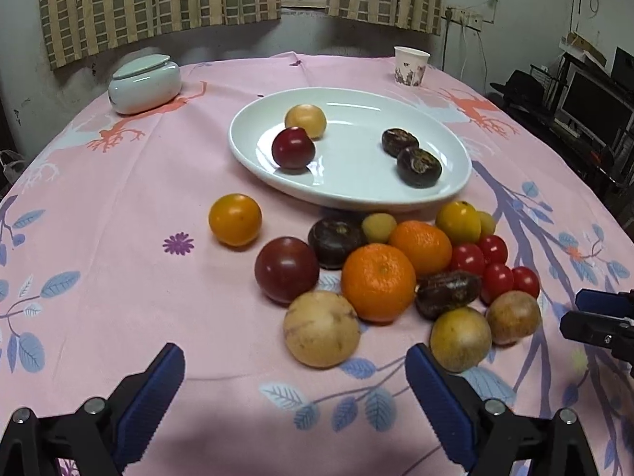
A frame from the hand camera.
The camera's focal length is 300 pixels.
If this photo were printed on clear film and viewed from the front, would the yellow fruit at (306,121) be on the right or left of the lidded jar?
right
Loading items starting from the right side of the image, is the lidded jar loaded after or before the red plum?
after
